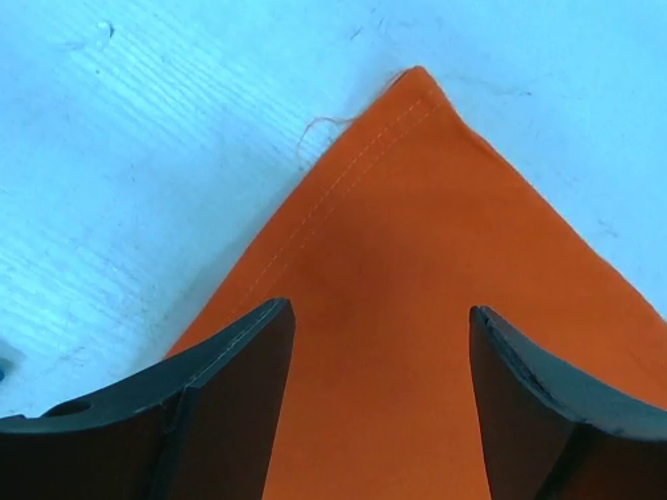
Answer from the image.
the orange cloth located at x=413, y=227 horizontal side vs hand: Right.
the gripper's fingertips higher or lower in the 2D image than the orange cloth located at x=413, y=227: Lower.
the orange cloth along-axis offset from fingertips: 3.0 in.
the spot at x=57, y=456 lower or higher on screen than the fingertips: Lower.
